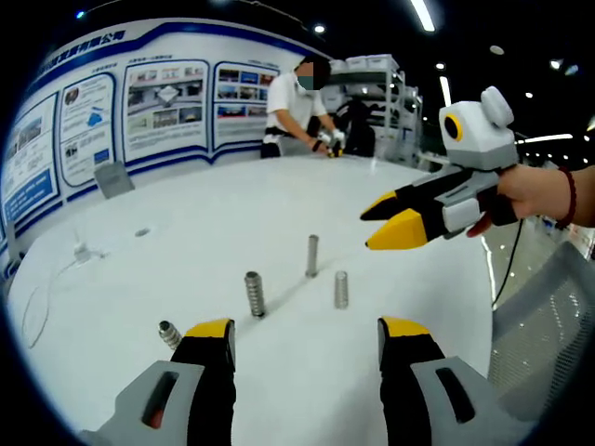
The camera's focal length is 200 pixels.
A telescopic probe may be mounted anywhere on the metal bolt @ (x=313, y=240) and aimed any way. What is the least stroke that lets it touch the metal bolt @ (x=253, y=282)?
Roughly 0.078 m.
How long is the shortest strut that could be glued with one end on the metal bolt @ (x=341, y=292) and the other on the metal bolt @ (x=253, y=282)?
Roughly 0.078 m.
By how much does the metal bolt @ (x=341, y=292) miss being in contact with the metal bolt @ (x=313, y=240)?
Roughly 0.025 m.
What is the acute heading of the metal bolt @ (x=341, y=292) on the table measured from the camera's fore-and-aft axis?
Roughly 7°.
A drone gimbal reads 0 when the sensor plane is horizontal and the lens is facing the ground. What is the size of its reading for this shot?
Roughly 64°.
